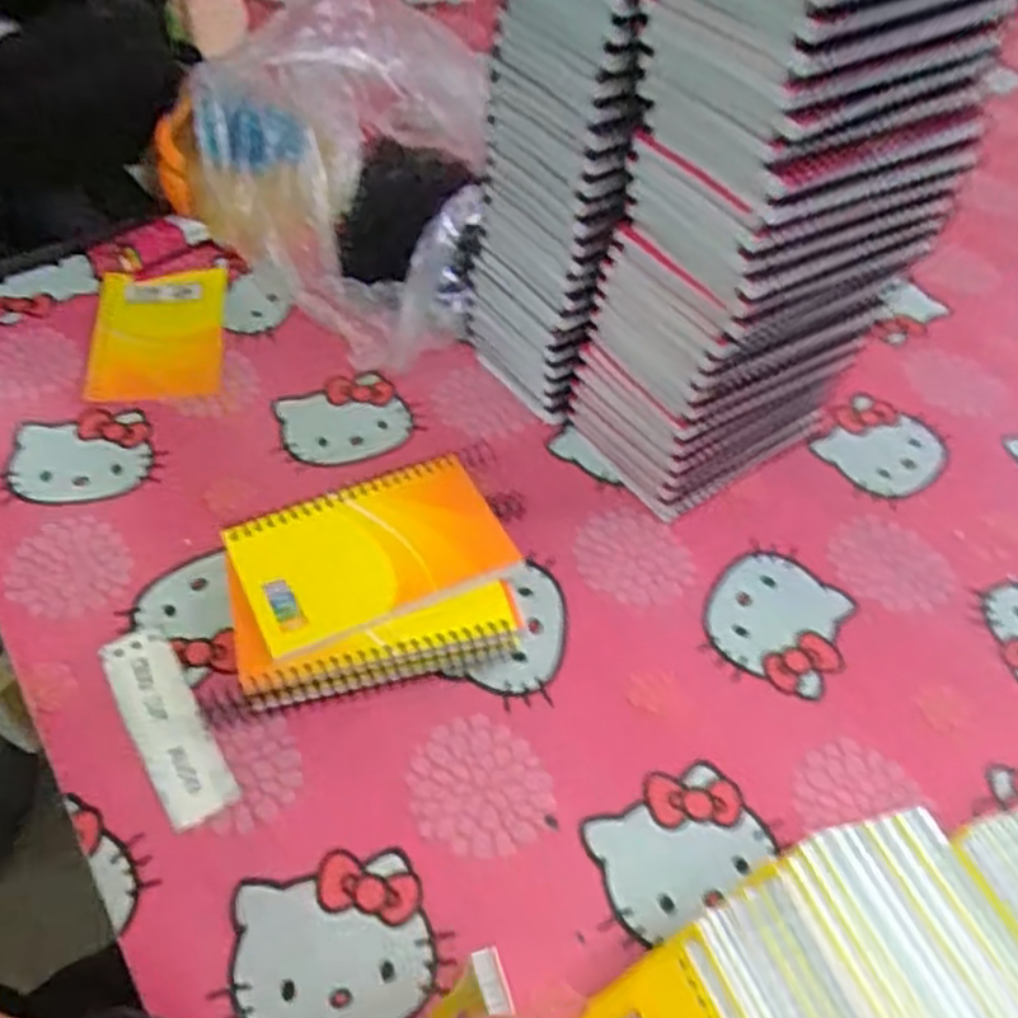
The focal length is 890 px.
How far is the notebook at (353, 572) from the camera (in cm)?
44.8
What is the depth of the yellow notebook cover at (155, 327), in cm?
58.5
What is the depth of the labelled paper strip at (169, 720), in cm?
41.8
